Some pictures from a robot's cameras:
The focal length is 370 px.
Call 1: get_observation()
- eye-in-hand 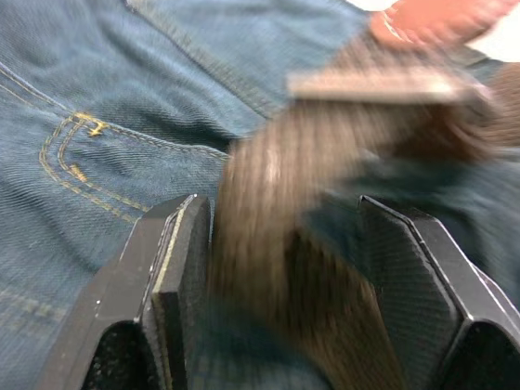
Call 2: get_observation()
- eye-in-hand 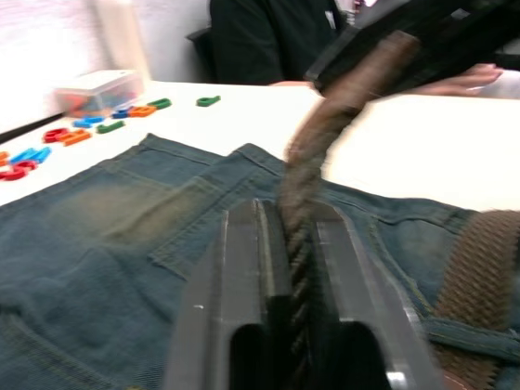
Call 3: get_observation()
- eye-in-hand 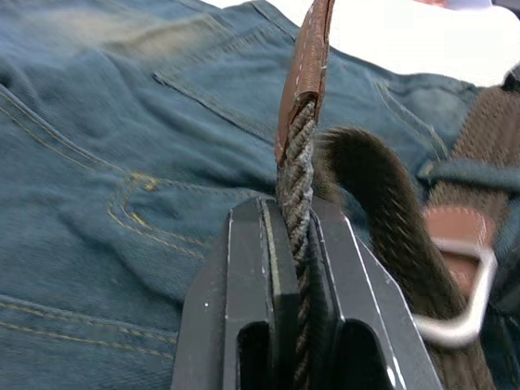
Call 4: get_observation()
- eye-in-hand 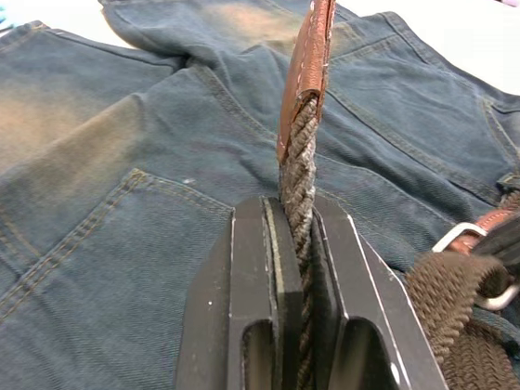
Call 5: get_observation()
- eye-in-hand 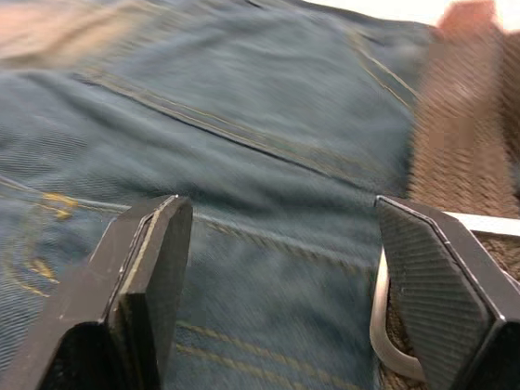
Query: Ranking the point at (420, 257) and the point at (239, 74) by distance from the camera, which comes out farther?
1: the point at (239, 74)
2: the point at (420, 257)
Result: 1
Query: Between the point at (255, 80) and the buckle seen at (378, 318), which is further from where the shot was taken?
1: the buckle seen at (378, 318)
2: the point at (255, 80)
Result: 2
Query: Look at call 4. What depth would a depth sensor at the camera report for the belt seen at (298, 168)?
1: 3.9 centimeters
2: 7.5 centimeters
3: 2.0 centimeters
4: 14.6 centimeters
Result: 2
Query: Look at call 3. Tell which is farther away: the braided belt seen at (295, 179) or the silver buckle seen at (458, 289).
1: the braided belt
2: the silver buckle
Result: 2
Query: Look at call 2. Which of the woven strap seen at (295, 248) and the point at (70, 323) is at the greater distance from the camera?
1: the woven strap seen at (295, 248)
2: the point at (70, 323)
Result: 2
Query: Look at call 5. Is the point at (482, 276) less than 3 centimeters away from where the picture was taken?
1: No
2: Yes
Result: 1
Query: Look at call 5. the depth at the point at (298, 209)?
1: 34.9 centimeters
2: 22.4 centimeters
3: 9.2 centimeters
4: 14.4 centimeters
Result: 4
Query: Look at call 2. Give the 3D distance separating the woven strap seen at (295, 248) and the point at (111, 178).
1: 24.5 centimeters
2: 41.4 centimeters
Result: 2
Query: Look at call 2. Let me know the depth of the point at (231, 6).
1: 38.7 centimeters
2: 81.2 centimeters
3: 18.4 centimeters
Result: 2
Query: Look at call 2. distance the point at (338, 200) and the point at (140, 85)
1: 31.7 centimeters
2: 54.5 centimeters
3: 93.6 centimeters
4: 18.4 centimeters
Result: 2
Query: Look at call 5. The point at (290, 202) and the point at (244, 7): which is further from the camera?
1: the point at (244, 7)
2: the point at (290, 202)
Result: 1
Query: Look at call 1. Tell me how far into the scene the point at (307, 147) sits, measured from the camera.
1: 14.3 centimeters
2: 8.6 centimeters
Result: 2
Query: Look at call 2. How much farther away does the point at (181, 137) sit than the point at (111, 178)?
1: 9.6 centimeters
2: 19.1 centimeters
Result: 1
